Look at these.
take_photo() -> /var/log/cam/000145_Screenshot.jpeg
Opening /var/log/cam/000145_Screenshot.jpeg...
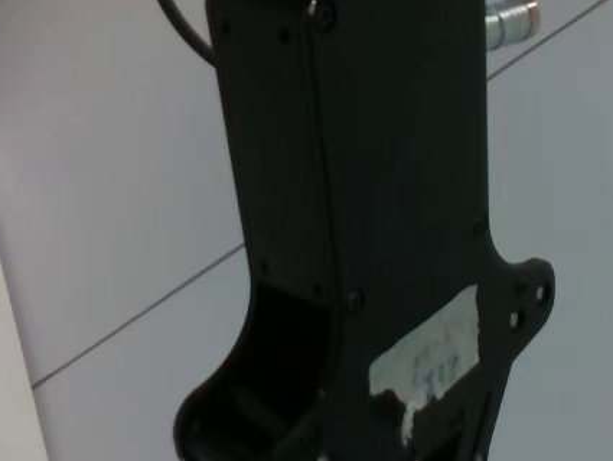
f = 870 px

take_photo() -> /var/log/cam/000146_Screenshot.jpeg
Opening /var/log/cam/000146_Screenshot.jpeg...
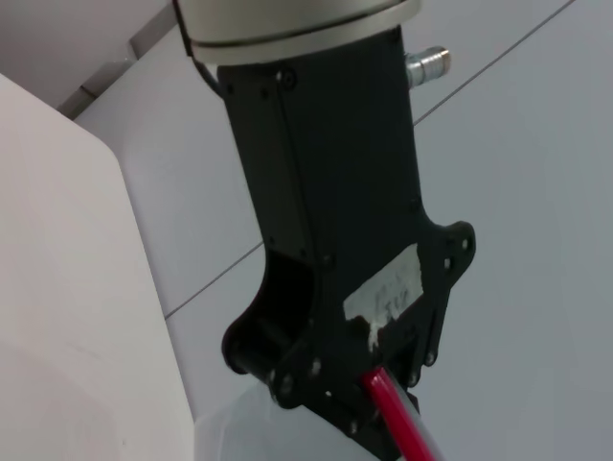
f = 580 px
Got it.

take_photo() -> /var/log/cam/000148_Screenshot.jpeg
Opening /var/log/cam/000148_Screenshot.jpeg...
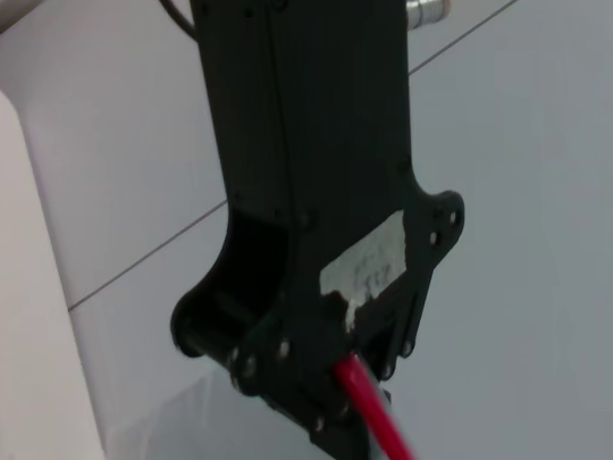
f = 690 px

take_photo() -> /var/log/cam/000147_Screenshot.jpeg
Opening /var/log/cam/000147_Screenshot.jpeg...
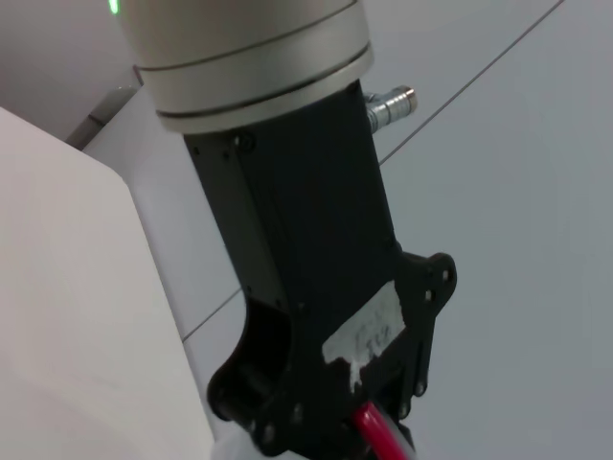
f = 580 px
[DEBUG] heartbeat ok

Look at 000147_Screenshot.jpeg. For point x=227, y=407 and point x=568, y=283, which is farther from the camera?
point x=568, y=283

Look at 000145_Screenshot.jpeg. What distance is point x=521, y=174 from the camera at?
about 511 millimeters

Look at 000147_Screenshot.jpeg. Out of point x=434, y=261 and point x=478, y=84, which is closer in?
point x=434, y=261

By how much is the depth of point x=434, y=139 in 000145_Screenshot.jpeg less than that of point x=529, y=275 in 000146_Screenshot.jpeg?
301 millimeters

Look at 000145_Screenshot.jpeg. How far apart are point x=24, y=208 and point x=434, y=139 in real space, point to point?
about 616 millimeters

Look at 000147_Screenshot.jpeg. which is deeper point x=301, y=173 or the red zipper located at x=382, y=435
the red zipper located at x=382, y=435

